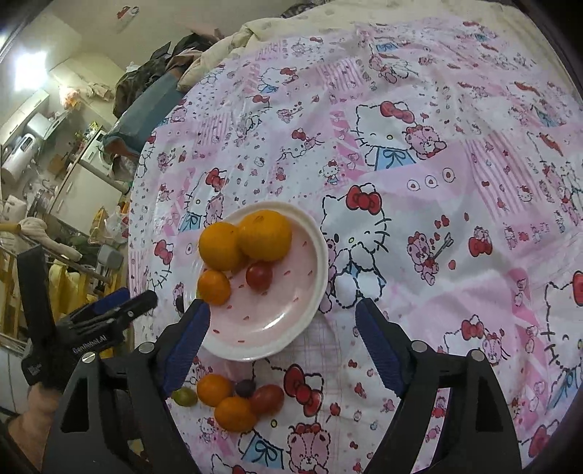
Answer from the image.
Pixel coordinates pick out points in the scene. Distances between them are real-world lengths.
point <234, 400> distance from point <223, 344>: 6.7 centimetres
point <262, 120> distance to camera: 37.4 centimetres
Euclidean point <304, 139>–point <235, 182>: 12.9 centimetres
point <387, 285> to point <103, 319> dist: 25.7 centimetres
larger camera distance point <234, 400> or point <223, 344>: point <223, 344>
lens-to-point <304, 139> distance: 32.3 centimetres
point <387, 285>-point <235, 182> closer to camera: point <387, 285>
point <103, 319> depth from viewpoint: 13.5 centimetres
